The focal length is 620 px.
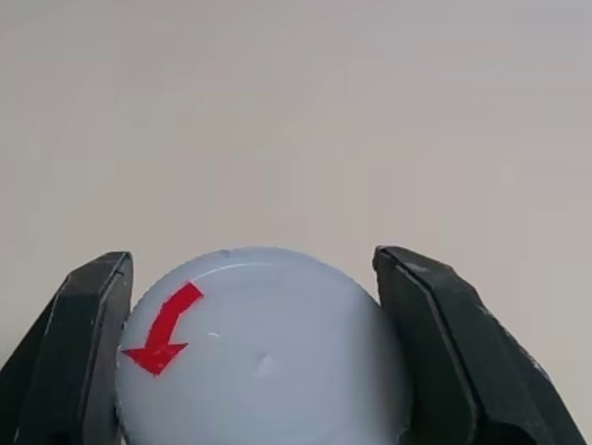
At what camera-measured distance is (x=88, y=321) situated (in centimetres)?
9.4

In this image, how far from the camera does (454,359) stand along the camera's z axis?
3.64 inches

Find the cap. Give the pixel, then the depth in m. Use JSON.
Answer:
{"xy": [278, 409], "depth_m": 0.100}

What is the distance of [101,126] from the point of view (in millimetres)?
369

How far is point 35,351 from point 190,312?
0.029 m

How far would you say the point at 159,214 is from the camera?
1.027ft

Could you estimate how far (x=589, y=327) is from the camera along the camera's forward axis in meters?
0.280

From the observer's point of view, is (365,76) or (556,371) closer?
(556,371)

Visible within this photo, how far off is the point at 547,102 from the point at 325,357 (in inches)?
14.07

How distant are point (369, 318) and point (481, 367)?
0.085ft

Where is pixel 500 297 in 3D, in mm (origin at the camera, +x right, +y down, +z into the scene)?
(90, 34, 290)

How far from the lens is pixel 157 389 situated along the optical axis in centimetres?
10.0

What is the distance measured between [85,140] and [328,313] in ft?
0.939

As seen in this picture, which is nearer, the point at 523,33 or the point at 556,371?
the point at 556,371

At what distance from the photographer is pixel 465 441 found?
8.6 centimetres

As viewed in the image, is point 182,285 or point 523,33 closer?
point 182,285

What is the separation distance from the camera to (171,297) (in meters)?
0.111

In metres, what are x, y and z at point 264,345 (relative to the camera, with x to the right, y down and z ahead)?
(-0.006, 0.021, 0.106)
